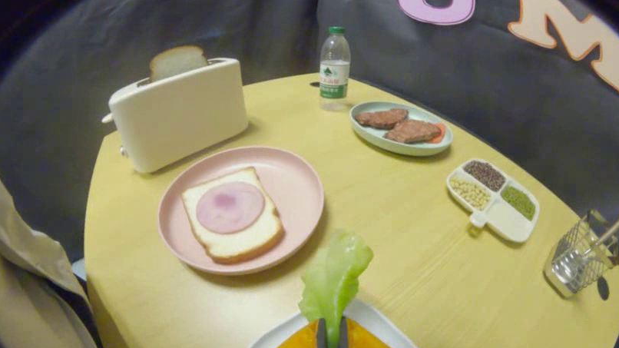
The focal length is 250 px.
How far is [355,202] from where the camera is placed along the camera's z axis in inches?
12.92

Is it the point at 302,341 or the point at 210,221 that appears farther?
the point at 210,221

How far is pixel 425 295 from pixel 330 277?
15.2cm

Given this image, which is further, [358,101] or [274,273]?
[358,101]

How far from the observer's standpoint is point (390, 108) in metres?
0.529

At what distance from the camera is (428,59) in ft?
1.866

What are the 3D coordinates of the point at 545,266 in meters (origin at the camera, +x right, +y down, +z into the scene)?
(0.326, 0.123, 0.208)

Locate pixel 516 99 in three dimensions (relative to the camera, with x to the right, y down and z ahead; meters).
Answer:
(0.443, -0.229, 0.401)

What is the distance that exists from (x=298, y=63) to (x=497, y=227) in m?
0.921

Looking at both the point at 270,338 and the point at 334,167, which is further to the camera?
the point at 334,167

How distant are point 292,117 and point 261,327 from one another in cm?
45.1

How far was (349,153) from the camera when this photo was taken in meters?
0.418

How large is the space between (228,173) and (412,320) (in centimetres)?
31.9

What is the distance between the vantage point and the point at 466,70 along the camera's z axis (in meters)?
0.490

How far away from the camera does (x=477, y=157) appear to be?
1.379ft

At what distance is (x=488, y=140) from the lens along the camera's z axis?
1.711ft

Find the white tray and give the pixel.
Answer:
(269, 345)

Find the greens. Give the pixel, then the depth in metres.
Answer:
(334, 276), 0.137 metres

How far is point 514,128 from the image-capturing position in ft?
1.433
